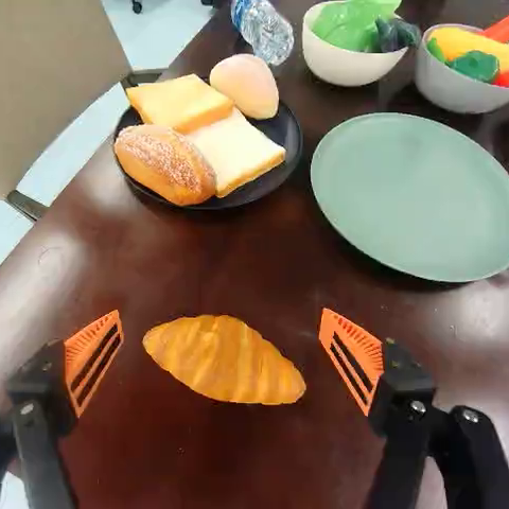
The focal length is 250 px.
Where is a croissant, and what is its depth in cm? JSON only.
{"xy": [214, 354], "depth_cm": 20.3}
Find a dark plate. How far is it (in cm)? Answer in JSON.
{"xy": [282, 129], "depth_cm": 36.6}
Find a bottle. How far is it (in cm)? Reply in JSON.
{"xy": [261, 25], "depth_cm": 41.8}
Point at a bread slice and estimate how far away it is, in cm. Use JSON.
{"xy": [238, 151], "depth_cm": 33.0}
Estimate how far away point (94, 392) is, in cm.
23.3
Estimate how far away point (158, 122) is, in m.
0.334
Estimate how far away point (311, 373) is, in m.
0.239
